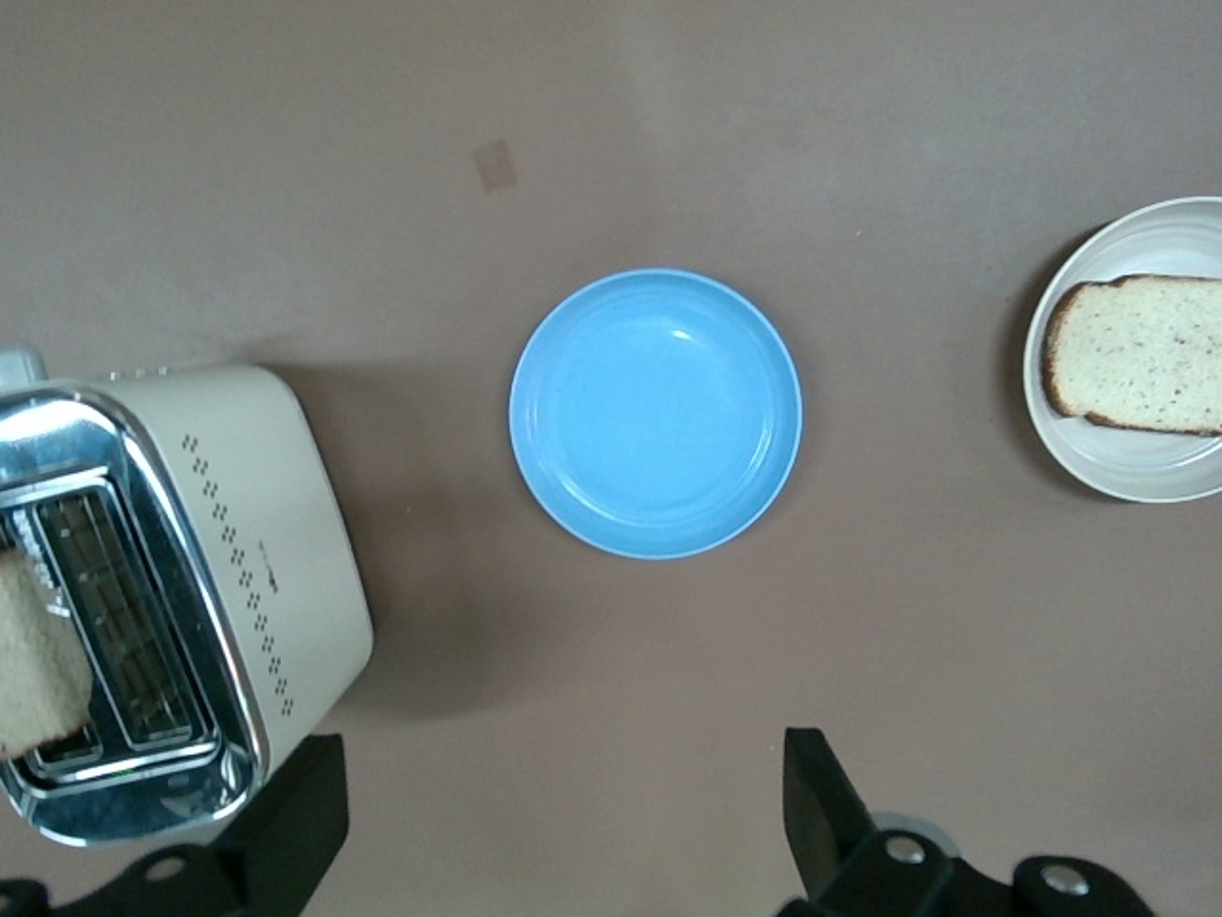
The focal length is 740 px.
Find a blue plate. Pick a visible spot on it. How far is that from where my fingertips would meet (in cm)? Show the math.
Where the fingertips would meet: at (570, 746), depth ≈ 16.4 cm
Blue plate: at (655, 411), depth ≈ 51.9 cm
Forward = object depth − fingertip depth = 51.9 − 16.4 = 35.5 cm
Right of the fingertips ≈ 3.8 cm
Down from the fingertips ≈ -10.1 cm
Distance = √(forward² + right² + down²) = √(35.5² + 3.8² + (-10.1)²) = 37.1 cm
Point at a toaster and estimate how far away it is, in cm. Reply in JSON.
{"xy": [210, 554], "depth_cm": 38.6}
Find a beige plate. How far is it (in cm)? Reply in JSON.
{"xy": [1148, 234], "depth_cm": 48.0}
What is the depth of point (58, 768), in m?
0.399
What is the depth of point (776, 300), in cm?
50.8
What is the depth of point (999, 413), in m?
0.516
